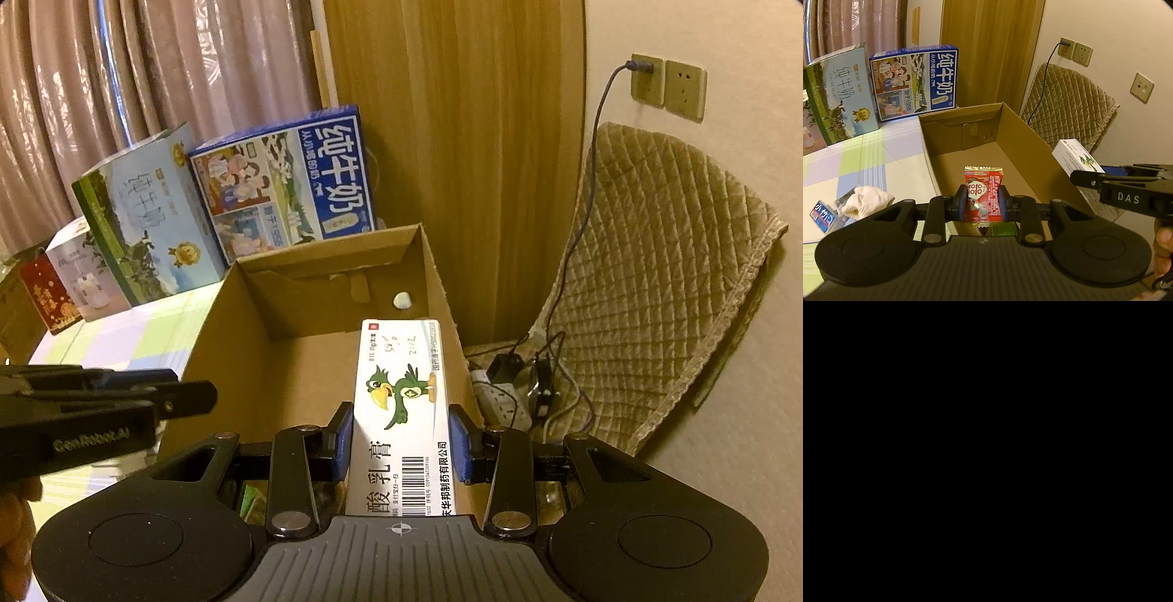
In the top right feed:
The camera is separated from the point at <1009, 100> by 91.9 cm.
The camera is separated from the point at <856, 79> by 34.9 cm.
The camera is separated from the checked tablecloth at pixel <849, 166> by 36.4 cm.
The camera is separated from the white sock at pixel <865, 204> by 25.9 cm.
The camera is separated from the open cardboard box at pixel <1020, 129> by 38.8 cm.
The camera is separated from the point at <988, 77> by 74.3 cm.
